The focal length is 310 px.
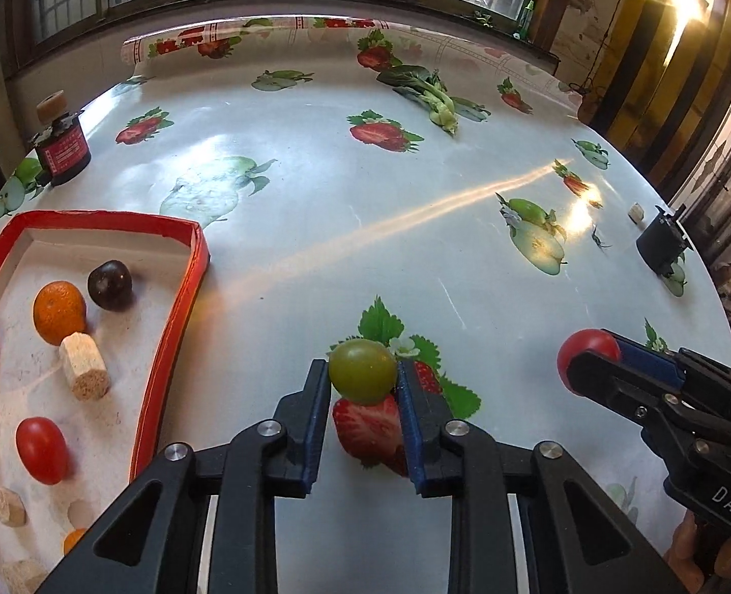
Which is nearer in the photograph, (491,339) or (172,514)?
(172,514)

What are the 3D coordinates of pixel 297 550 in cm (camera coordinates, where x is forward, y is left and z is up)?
(9.9, 2.9, -10.9)

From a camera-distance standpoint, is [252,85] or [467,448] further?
[252,85]

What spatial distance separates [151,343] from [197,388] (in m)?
0.04

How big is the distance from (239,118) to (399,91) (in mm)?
226

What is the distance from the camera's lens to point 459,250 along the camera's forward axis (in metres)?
0.21

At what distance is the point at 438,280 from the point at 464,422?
12.2 centimetres

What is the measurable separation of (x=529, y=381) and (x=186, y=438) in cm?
18.5

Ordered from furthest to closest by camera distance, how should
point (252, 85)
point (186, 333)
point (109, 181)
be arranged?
point (252, 85) > point (109, 181) > point (186, 333)

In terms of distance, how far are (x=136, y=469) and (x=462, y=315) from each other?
181mm

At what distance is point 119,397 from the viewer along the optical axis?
115 millimetres

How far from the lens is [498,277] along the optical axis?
0.20 metres

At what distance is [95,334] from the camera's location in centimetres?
12.7

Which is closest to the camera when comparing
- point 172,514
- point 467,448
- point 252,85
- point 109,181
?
point 172,514

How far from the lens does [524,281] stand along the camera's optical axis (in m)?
0.20

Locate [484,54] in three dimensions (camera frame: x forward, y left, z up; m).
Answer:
(0.405, -0.214, 0.431)

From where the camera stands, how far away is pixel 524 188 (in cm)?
27.9

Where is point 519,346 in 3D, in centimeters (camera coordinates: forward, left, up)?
(17.5, -9.4, -3.1)

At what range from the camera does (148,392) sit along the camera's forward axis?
98mm

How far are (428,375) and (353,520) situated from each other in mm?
81

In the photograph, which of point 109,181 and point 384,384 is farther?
point 109,181

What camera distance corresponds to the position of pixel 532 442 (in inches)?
5.61

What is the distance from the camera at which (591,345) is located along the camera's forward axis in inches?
4.29
